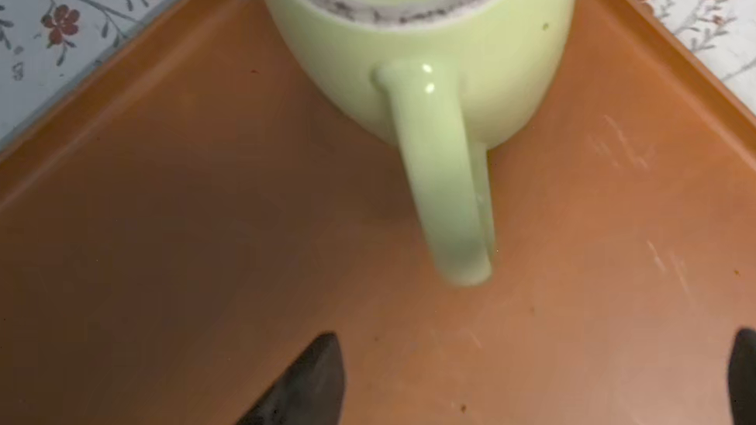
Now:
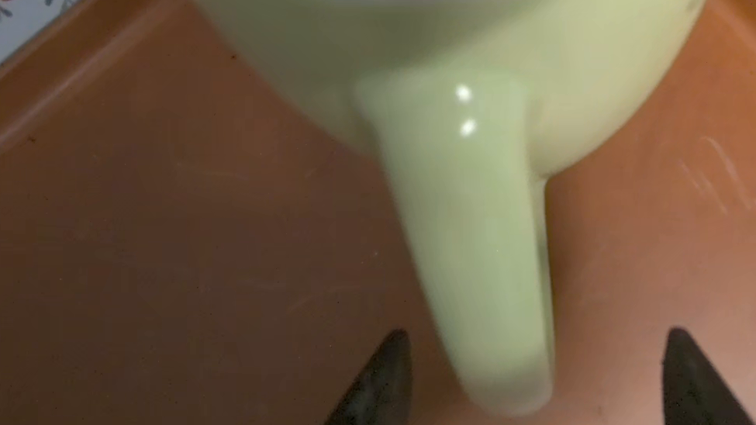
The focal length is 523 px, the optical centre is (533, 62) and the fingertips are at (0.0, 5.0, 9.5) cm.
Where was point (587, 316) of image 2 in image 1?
[521, 243]
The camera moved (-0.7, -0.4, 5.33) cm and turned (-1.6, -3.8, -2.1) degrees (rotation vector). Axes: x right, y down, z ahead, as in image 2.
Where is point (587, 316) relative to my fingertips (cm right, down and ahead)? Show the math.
Same point in image 1: (521, 243)
Lens distortion: small
With the camera's turn undone = (521, 243) rotated by (1.6, 3.8, 2.1) degrees = (549, 227)
Shift in y = 227 − 316 = -89 px
Pixels from centre = 227 − 62 = 165 px
Depth = (focal length × move down − pixels from centre × move ahead) / shift = (523 × (-0.4) − 165 × 5.33) / (-89) = (-209.2 − 879.45) / (-89) = -1088.65 / (-89) = 12.2 cm
Right of the camera ≈ 1.2 cm
Down from the camera ≈ 5.6 cm
Offset = (right, down, depth) − fingertips = (1.2, 5.6, 12.2) − (0.0, 5.0, 9.5) = (1.2, 0.6, 2.7) cm
Is that point where the fingertips would close? no
